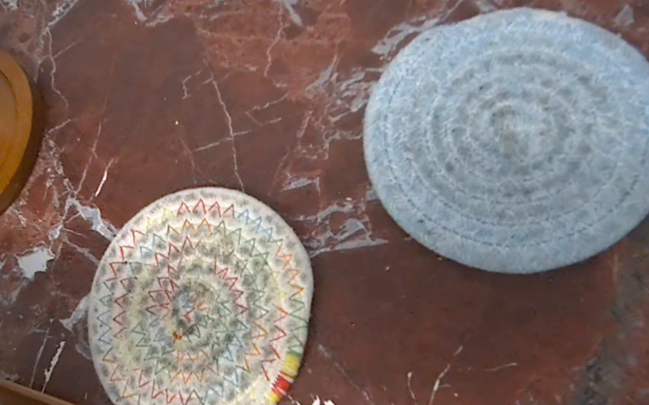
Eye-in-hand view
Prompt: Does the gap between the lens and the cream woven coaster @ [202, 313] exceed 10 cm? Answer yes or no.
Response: yes

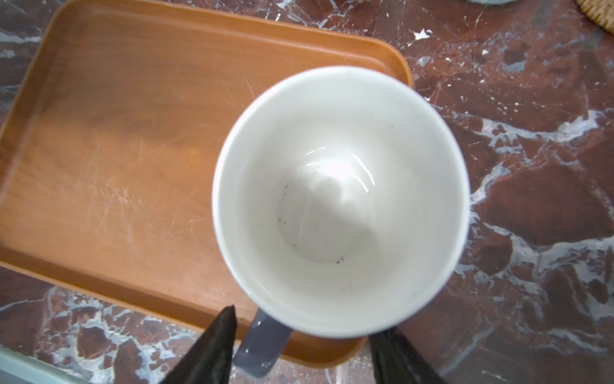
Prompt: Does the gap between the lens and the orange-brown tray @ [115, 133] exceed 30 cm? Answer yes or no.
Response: no

